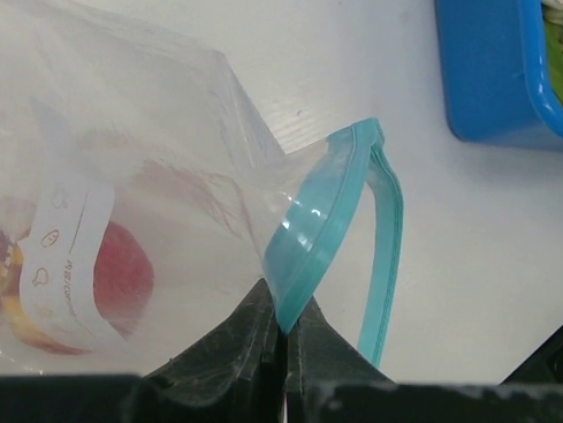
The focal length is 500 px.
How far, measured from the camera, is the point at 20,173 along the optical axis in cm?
31.4

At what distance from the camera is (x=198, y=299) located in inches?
13.24

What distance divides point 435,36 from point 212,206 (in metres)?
0.299

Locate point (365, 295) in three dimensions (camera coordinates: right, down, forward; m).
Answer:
(0.070, 0.069, 0.407)

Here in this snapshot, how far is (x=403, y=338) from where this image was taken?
1.366ft

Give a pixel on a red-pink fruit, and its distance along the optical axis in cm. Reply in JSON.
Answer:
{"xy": [120, 274], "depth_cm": 32.1}

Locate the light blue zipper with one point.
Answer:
[321, 211]

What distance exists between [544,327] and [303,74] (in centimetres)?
34.7

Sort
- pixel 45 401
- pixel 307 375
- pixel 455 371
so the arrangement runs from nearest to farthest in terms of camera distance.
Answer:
1. pixel 45 401
2. pixel 307 375
3. pixel 455 371

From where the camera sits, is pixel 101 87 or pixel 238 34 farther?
pixel 238 34

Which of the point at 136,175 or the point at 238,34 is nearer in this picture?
the point at 136,175

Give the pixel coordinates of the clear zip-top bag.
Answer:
(39, 125)

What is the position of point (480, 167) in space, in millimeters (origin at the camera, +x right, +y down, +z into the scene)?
(197, -43, 487)

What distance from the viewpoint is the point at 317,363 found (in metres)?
0.085

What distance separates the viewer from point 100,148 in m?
0.333

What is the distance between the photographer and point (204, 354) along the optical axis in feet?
0.294

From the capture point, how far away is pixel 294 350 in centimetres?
9.2

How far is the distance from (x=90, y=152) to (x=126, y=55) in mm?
78

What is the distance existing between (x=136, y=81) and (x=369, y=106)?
197mm

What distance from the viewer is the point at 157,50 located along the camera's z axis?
14.51 inches
